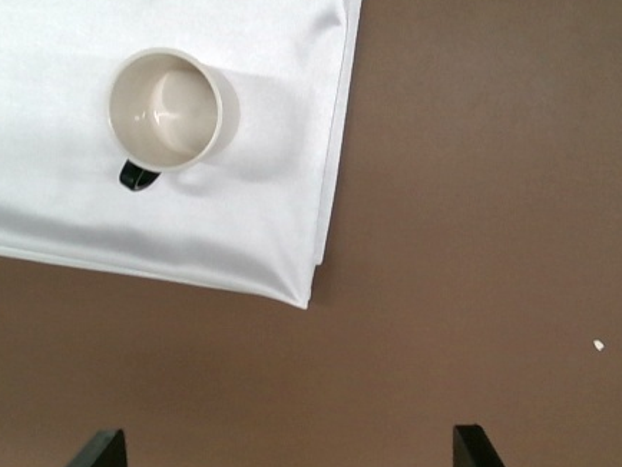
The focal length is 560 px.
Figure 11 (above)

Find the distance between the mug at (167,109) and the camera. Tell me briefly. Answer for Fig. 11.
Roughly 517 mm.
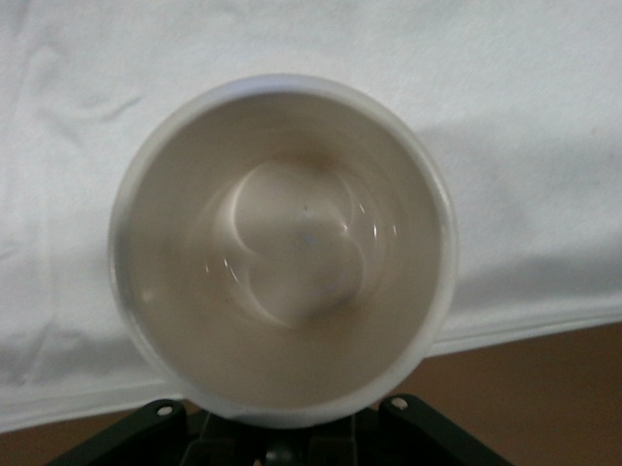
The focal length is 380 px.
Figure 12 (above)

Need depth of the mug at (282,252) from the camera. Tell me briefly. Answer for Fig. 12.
That's 183 mm.
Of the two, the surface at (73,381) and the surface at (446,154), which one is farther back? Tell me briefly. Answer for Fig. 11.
Farther: the surface at (73,381)
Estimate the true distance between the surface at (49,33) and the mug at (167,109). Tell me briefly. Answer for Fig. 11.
Close to 127 mm.
